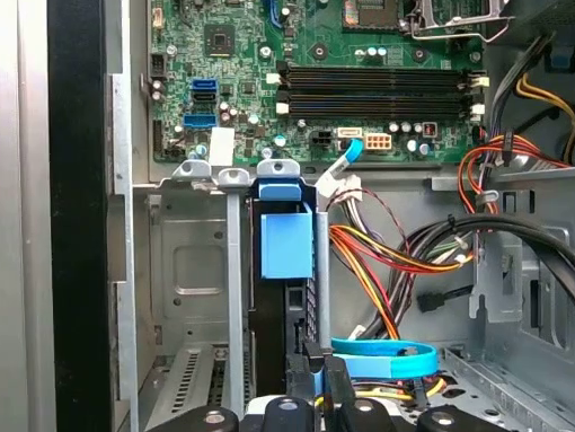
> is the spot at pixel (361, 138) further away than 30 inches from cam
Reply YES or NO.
NO.
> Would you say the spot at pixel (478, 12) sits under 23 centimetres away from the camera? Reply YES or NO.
NO.
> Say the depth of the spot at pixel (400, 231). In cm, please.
The spot at pixel (400, 231) sits about 33.9 centimetres away.
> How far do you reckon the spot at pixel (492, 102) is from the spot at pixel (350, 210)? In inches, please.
5.5 inches
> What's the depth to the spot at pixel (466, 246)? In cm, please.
Roughly 30.0 centimetres from the viewpoint.
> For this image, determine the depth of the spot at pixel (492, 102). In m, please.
That's 0.334 metres.
